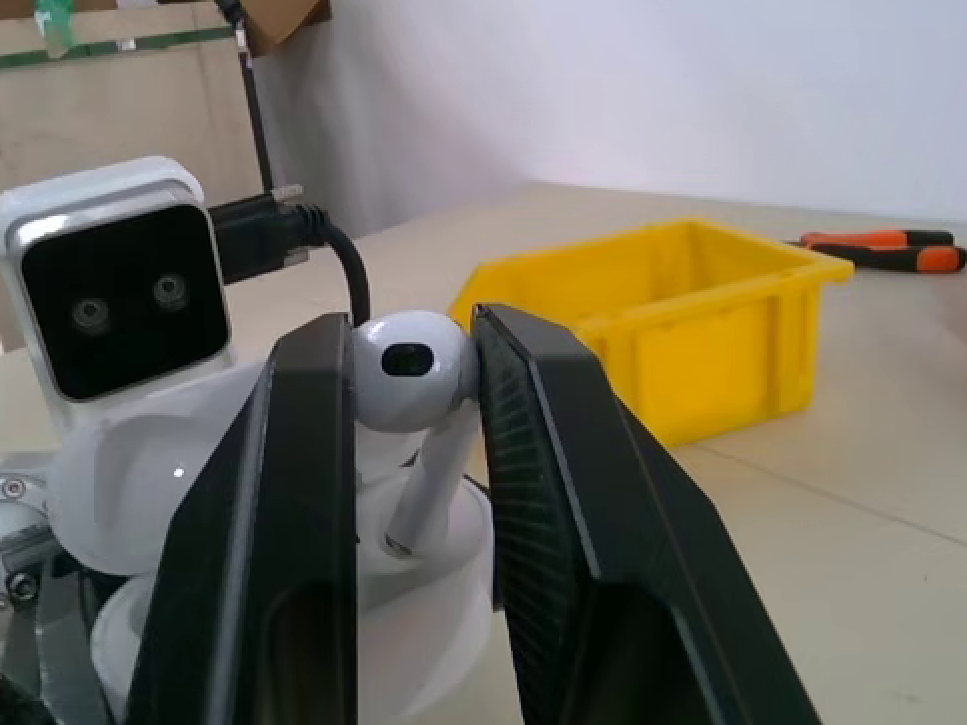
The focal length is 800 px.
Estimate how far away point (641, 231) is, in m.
0.48
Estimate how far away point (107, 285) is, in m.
0.17
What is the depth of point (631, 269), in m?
0.48
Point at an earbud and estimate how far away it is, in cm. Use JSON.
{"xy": [415, 369], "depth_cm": 9.6}
